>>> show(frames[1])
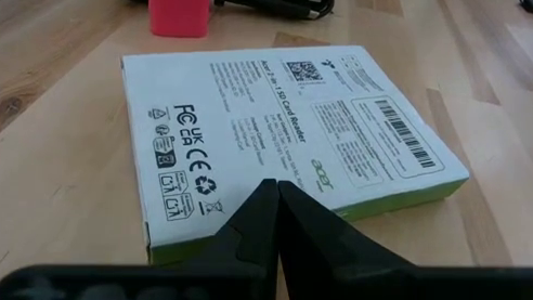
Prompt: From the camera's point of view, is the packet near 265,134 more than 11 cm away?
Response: Yep

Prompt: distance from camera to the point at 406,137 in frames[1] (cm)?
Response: The camera is separated from the point at 406,137 in frames[1] by 15.7 cm.

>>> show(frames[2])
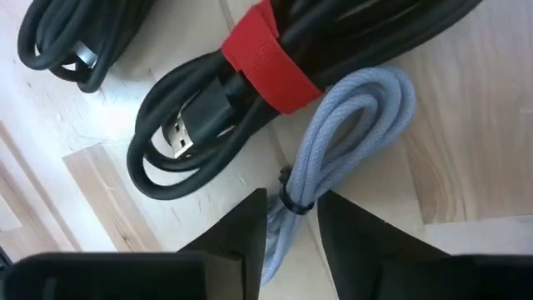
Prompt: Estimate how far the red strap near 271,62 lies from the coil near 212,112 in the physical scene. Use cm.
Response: The Euclidean distance from the coil near 212,112 to the red strap near 271,62 measures 2.7 cm.

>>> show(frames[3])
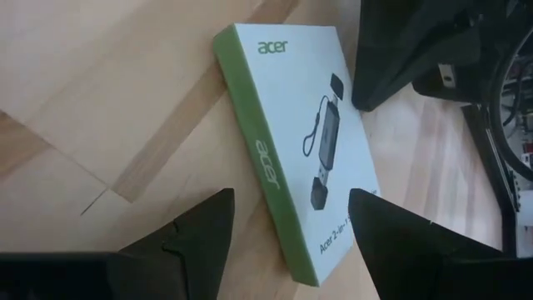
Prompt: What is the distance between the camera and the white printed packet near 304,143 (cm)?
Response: Looking through the camera, the white printed packet near 304,143 is about 11.5 cm away.

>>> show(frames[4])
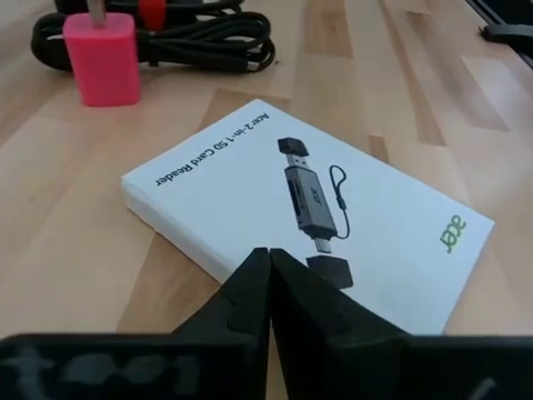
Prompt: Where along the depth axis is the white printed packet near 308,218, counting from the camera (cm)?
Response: The depth of the white printed packet near 308,218 is 14.5 cm.

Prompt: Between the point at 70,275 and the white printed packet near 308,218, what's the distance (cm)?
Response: The distance separating the point at 70,275 and the white printed packet near 308,218 is roughly 9.2 cm.

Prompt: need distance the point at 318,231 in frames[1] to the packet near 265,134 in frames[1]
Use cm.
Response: Measured in 3D, the distance from the point at 318,231 in frames[1] to the packet near 265,134 in frames[1] is 7.4 cm.

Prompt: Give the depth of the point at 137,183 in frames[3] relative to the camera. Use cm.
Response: The point at 137,183 in frames[3] has a depth from the camera of 8.2 cm.

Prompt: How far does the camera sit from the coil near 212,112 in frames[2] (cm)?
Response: Measured from the camera, the coil near 212,112 in frames[2] is 9.3 cm away.

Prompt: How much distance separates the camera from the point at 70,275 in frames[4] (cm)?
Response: The distance from the camera to the point at 70,275 in frames[4] comes out to 12.4 cm.

